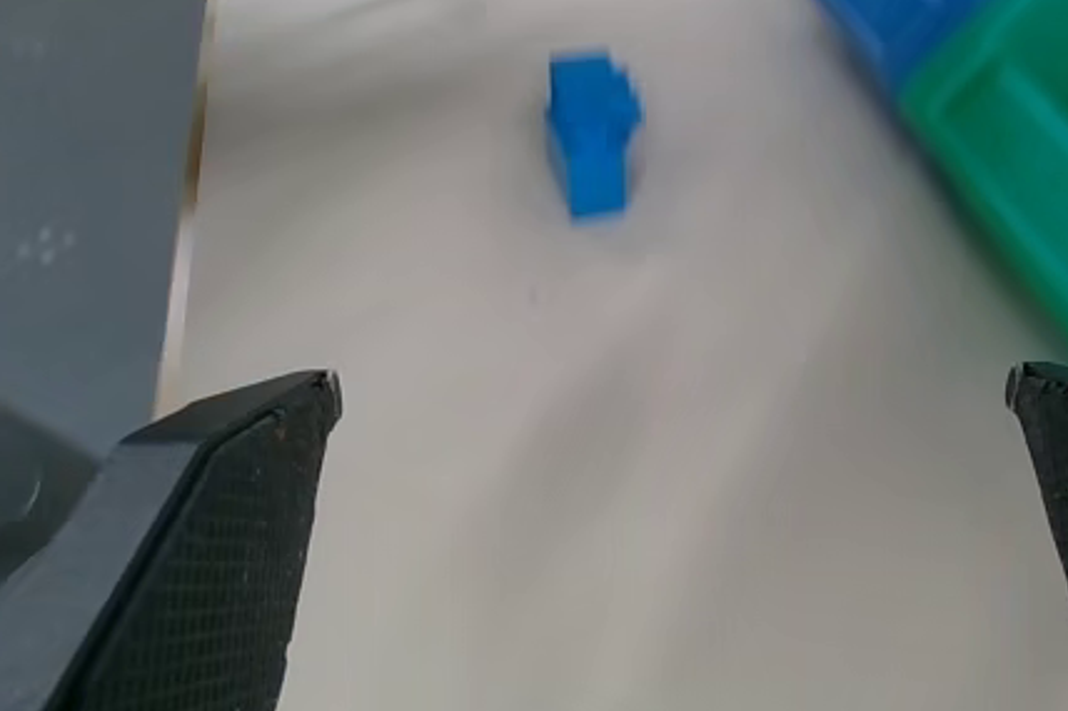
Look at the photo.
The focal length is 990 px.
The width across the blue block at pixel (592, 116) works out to 1 inch.
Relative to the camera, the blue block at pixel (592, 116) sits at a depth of 11 inches.
